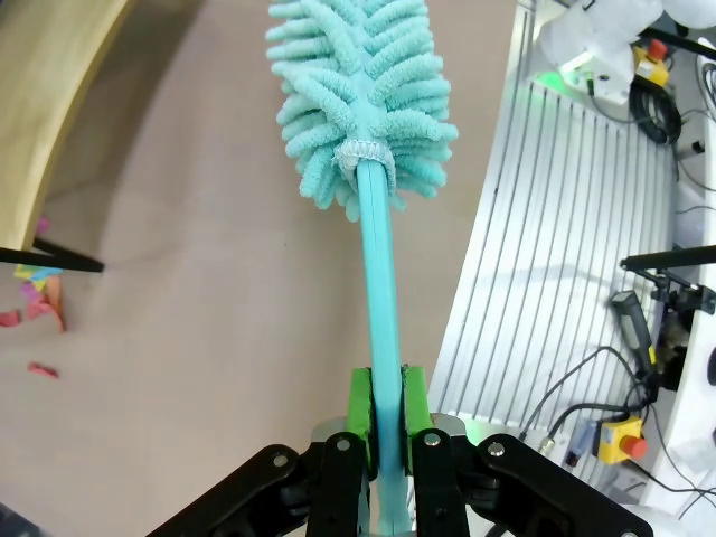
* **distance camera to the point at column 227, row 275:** 16.5 in.
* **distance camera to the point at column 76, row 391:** 15.2 in.
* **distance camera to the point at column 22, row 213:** 9.4 in.
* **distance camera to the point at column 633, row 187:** 26.3 in.
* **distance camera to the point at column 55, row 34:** 9.6 in.
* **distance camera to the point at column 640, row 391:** 25.0 in.
